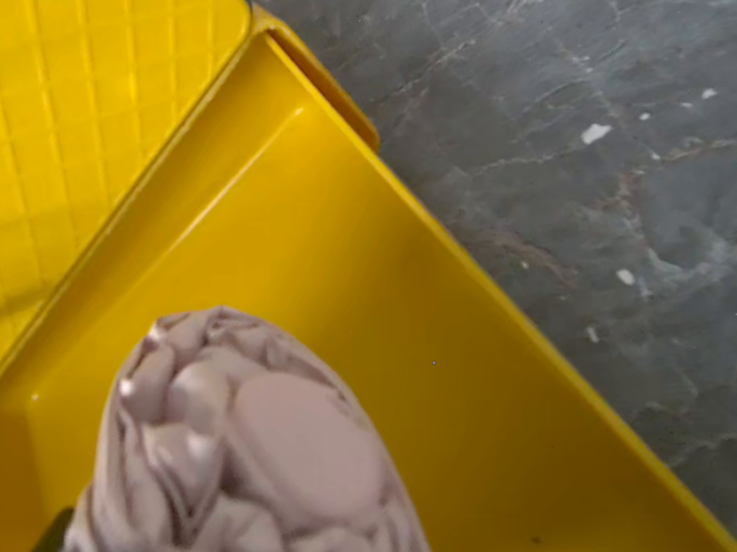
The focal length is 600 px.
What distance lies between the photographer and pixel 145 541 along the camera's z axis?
0.07 metres

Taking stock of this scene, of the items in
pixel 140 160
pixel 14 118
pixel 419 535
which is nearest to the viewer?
pixel 419 535

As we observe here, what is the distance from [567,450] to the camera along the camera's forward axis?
0.530ft

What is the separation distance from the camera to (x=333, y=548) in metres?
0.07

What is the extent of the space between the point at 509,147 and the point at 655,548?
0.322 ft

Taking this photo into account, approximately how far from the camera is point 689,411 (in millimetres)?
156

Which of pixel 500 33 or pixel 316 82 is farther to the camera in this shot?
pixel 500 33

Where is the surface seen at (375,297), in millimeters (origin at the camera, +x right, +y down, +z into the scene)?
(0, 5, 190)

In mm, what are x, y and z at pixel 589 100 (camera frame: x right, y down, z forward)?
(60, -48, 182)

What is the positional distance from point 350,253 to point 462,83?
64mm

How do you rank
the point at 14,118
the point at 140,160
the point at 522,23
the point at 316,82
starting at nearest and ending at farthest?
the point at 14,118 < the point at 140,160 < the point at 316,82 < the point at 522,23

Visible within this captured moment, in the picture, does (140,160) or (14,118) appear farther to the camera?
(140,160)

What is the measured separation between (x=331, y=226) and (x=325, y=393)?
124mm

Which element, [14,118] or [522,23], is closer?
[14,118]

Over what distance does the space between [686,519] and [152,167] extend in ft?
0.46

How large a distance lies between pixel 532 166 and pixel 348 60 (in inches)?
3.18

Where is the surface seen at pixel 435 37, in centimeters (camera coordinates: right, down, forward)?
(2.2, -7.8, 20.9)

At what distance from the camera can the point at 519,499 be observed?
163 mm

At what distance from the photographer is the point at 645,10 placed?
0.18 m

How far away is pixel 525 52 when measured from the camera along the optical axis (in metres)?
0.19

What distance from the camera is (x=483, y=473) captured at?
16.8 centimetres

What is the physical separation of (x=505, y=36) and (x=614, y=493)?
124 millimetres

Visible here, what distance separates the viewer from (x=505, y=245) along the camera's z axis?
18.2 centimetres
